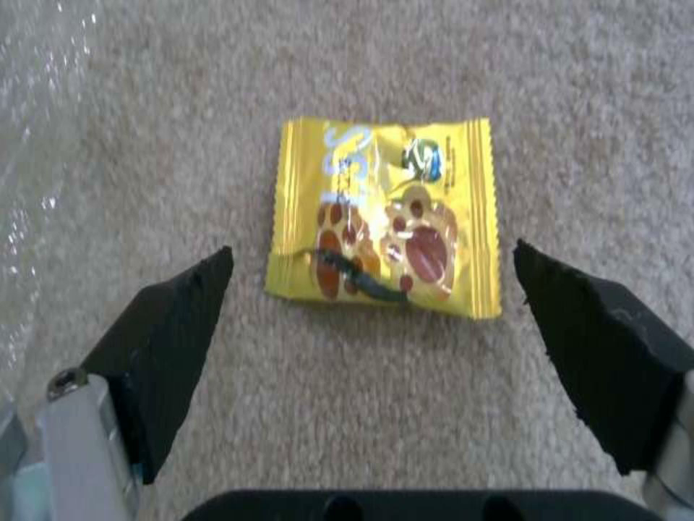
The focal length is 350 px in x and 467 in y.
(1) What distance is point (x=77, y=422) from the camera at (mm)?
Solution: 62 millimetres
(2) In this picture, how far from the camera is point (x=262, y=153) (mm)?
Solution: 158 millimetres
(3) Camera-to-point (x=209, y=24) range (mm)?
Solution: 171 millimetres
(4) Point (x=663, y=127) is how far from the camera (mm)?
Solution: 158 millimetres
